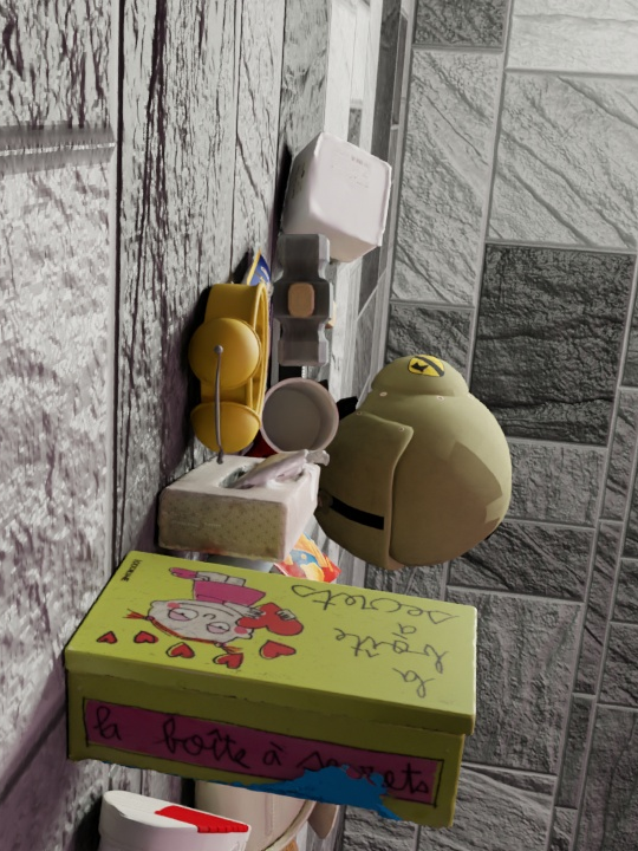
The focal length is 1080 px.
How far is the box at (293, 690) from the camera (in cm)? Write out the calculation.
Endpoints: (68, 644), (475, 721)
Actual span ≈ 23.9 cm
Span in pixels = √((475 − 68)² + (721 − 644)²) = 414 px
Distance from the camera = focal length × actual span / span in pixels = 1080 × 23.9 / 414 = 62.3 cm
